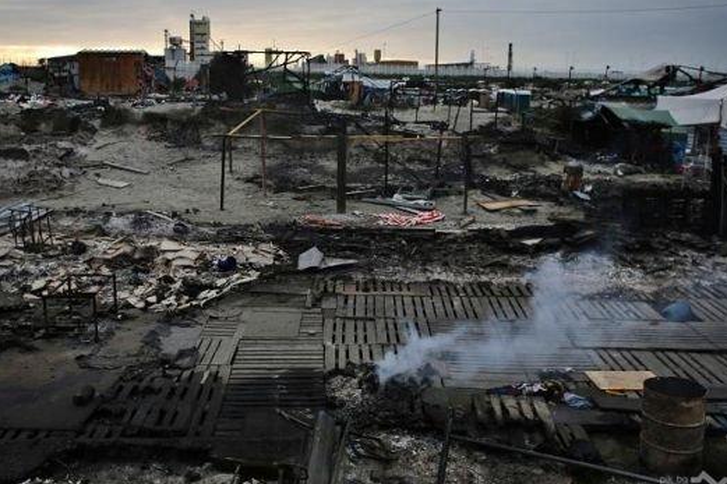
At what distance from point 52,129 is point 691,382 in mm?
24095

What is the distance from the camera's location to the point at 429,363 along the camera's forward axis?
23.6ft

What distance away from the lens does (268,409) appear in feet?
20.1

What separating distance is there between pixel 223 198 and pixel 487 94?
32.3 metres

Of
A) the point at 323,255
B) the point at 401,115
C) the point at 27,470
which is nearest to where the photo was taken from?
the point at 27,470

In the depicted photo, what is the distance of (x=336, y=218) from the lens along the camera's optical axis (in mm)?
13703

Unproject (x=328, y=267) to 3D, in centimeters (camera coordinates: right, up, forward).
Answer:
(-59, -42, 1034)

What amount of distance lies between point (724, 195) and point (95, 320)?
11615 mm

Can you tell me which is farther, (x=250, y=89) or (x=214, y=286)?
(x=250, y=89)

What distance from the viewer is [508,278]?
10301 millimetres

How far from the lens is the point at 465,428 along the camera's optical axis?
5.88 m

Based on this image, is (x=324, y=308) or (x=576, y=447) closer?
(x=576, y=447)

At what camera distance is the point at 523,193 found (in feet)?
55.8

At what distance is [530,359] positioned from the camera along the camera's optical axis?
7.42 m

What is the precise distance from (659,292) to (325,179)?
426 inches

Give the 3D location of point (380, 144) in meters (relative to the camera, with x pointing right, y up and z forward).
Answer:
(0.61, 3.69, 23.34)

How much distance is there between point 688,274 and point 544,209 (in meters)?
4.90

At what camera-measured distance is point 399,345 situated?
7.67 metres

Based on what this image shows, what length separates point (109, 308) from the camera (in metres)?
8.51

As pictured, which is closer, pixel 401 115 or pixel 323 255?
pixel 323 255

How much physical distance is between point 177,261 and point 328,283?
8.82 feet

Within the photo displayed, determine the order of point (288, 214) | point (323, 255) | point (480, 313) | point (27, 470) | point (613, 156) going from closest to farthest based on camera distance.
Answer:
point (27, 470) < point (480, 313) < point (323, 255) < point (288, 214) < point (613, 156)

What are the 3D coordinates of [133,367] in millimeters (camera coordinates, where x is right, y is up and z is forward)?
(-2635, -1437, 6918)
